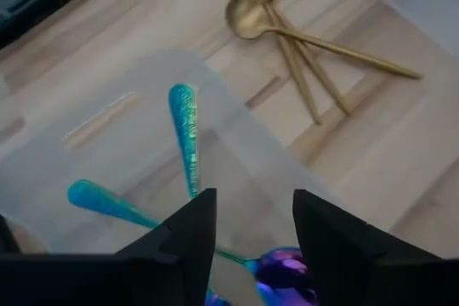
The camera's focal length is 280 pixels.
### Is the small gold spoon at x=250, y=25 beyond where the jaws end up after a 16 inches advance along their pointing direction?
No

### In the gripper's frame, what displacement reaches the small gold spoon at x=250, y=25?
Right 0.2 inches; up 3.2 inches; forward 7.1 inches

